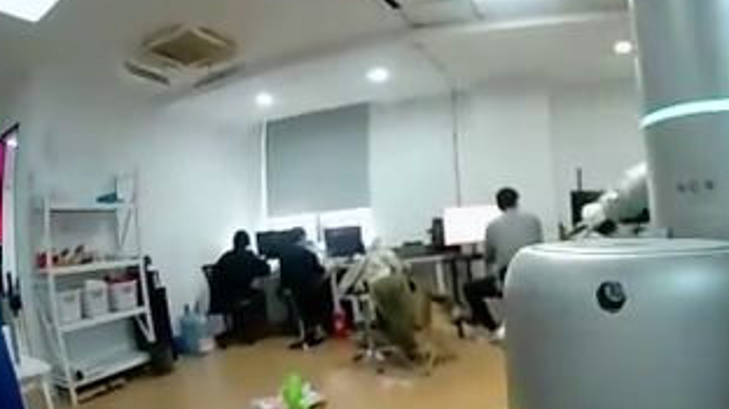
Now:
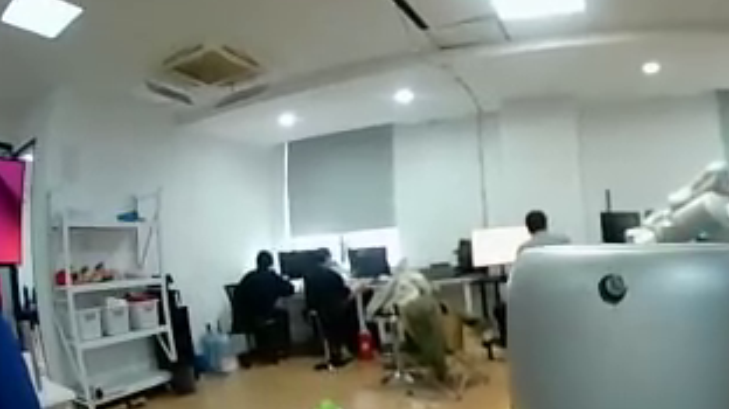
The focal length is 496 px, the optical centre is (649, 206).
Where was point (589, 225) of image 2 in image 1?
[560, 204]
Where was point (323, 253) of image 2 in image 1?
[299, 232]
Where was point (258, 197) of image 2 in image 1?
[235, 177]
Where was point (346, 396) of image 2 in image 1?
[319, 374]
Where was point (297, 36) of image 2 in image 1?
[272, 16]
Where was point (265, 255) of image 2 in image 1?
[242, 235]
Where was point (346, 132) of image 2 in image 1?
[322, 111]
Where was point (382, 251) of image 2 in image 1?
[356, 230]
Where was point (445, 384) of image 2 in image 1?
[414, 361]
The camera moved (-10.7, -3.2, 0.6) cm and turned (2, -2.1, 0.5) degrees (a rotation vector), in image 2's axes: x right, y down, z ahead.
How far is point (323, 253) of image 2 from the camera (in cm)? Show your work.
In image 1: (299, 232)
Lens distortion: too large to triangulate
Depth by eye ~ 425.9 cm
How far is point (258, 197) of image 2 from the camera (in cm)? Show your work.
In image 1: (235, 177)
Lens distortion: too large to triangulate
Depth by eye ~ 414.1 cm
